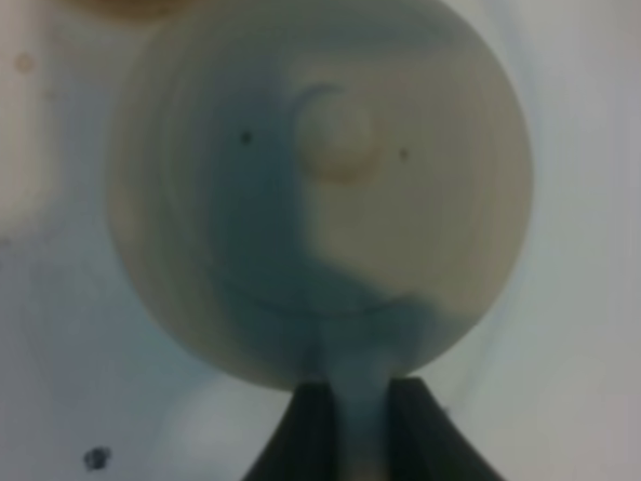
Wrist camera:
Of the surface at 133,212 and the surface at 532,249, which has the smaller depth? Use a full sentence.
=> When the surface at 133,212 and the surface at 532,249 are compared by distance to the camera, the closer is the surface at 133,212.
Where along the depth axis is the surface at 549,304, counting from the camera? (Unit: inches) Use a full sentence.
=> The distance between the lens and the surface at 549,304 is 13.5 inches.
How long would a straight line from the surface at 532,249 to the surface at 549,304 be? (Unit: inches) Use a full sentence.
=> Taking depth into account, the surface at 532,249 and the surface at 549,304 are 1.6 inches apart.
